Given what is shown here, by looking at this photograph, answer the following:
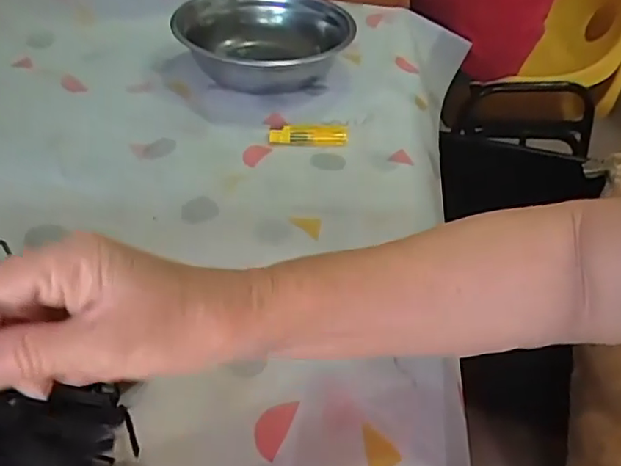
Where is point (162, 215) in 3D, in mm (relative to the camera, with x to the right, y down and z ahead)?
(-124, -15, 480)

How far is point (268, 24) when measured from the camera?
71.8 cm

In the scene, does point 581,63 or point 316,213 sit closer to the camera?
point 316,213

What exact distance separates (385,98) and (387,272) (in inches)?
15.52

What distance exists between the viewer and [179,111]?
23.35 inches

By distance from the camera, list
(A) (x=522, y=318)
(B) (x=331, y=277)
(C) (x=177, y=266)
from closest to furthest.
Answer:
(C) (x=177, y=266)
(B) (x=331, y=277)
(A) (x=522, y=318)

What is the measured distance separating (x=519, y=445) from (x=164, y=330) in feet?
2.406

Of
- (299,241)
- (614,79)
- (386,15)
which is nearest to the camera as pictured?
(299,241)

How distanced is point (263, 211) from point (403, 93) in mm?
283

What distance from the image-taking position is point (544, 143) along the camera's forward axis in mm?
1137

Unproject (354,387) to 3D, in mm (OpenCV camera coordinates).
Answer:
(27, 96, 361)

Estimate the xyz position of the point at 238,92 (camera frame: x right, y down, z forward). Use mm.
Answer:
(-80, -158, 642)

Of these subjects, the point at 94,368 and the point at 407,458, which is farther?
the point at 407,458

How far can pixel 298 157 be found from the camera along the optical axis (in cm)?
54.8

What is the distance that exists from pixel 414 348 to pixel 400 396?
0.205 ft

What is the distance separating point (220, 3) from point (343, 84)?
0.195 meters

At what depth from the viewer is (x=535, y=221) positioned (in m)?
0.342

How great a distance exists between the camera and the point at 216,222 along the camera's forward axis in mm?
475

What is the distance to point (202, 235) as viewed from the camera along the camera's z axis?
472 mm

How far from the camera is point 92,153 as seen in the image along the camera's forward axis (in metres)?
0.537

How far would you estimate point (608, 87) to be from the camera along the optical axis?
1.083m

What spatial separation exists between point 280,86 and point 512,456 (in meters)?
0.610

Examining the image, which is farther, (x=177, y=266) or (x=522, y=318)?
(x=522, y=318)
